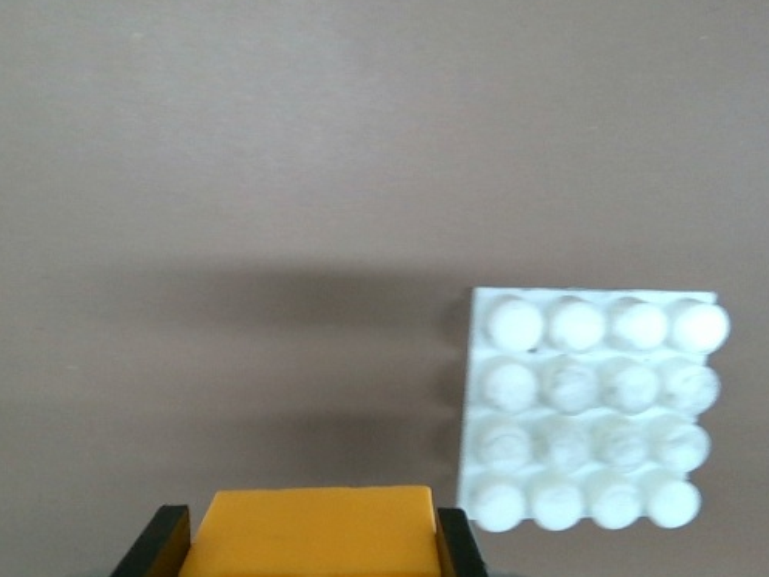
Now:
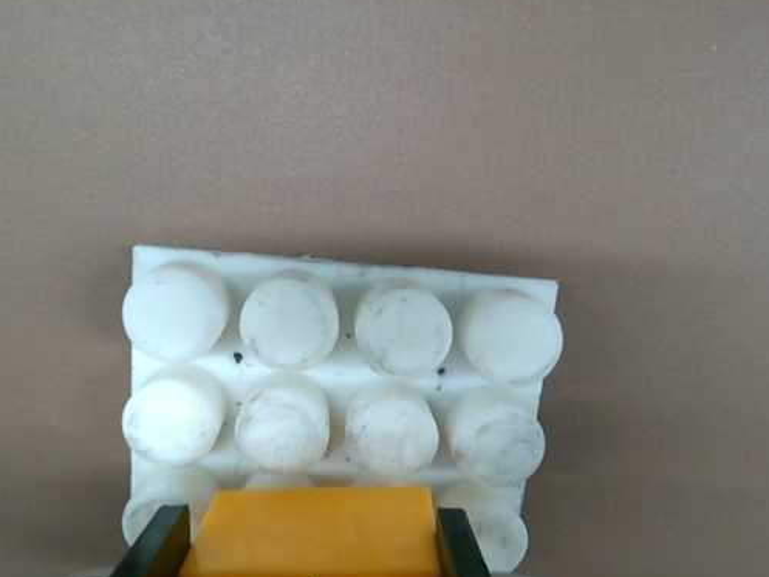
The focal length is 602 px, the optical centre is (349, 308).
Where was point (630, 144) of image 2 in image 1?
[751, 209]
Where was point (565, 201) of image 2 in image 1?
[714, 245]
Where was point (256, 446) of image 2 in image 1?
[557, 399]
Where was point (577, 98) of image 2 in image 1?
[721, 185]
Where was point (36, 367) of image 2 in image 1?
[406, 364]
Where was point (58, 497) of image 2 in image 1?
[412, 445]
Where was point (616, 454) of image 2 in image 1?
[745, 395]
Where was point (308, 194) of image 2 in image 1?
[569, 250]
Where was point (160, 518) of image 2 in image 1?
on the gripper
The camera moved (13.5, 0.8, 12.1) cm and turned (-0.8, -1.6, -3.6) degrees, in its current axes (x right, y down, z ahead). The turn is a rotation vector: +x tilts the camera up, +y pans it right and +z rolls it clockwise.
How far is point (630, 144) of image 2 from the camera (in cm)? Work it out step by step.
In image 1: (751, 209)
Lens distortion: small
Without the rotation = (751, 209) rotated by (0.8, 1.6, 3.6) degrees = (783, 225)
Parallax in x = 783 - 630 = 153 px
Pixels from centre = 783 - 349 = 434 px
Depth = (focal length · move right - pixels from centre · move ahead) / parallax = (602 · 13.5 - 434 · 12.1) / 153 = (8127 - 5251.4) / 153 = 2875.6 / 153 = 18.8 cm
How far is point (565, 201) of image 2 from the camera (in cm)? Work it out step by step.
In image 1: (714, 245)
Lens distortion: small
Without the rotation = (714, 245) rotated by (0.8, 1.6, 3.6) degrees = (741, 259)
Parallax in x = 741 - 565 = 176 px
Pixels from centre = 741 - 349 = 392 px
Depth = (focal length · move right - pixels from centre · move ahead) / parallax = (602 · 13.5 - 392 · 12.1) / 176 = (8127 - 4743.2) / 176 = 3383.8 / 176 = 19.2 cm
